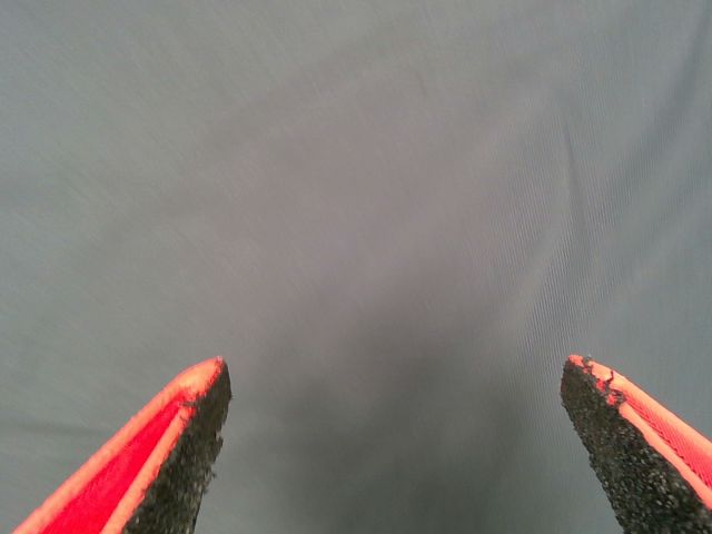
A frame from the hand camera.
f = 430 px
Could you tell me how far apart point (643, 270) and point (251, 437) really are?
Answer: 0.177 meters
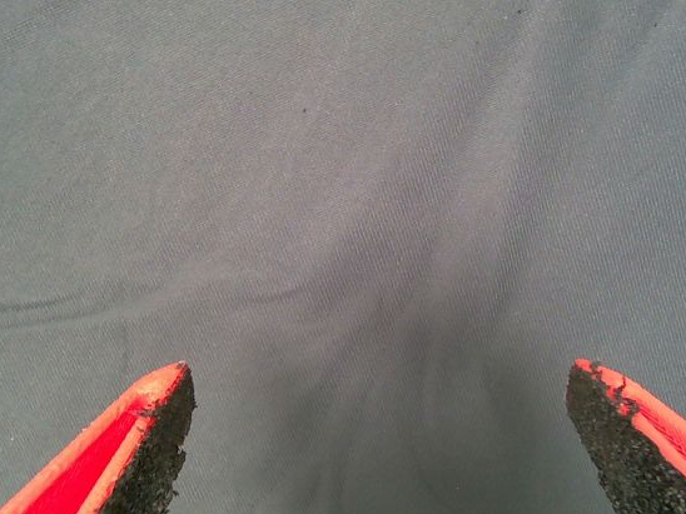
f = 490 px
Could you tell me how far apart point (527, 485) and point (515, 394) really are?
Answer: 0.036 meters
